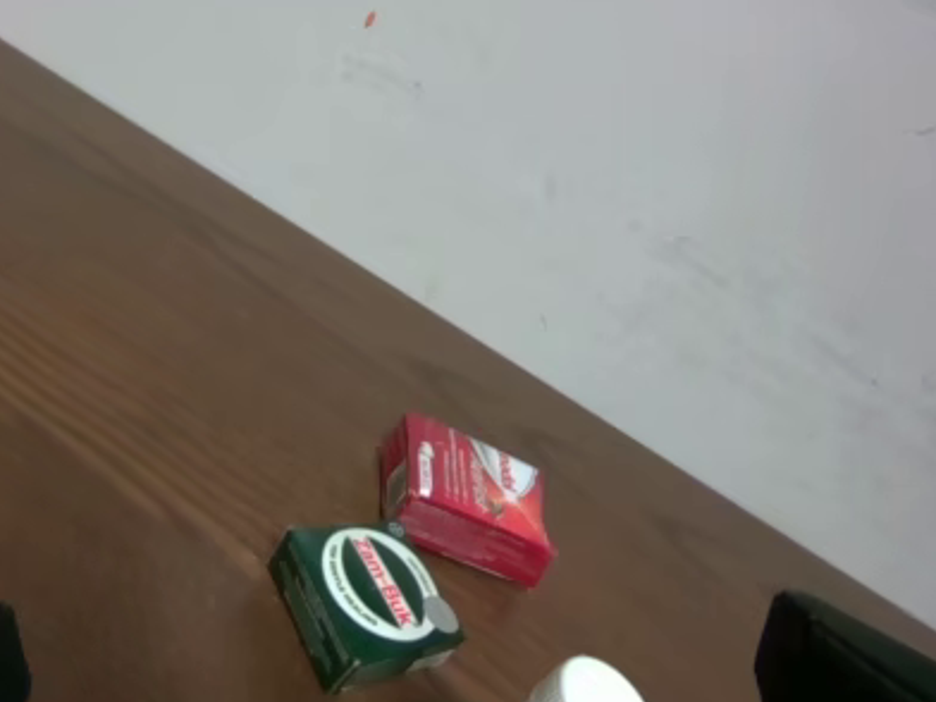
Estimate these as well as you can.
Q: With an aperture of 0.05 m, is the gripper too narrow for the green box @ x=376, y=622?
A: Yes
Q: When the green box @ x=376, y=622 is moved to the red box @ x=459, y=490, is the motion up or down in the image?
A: up
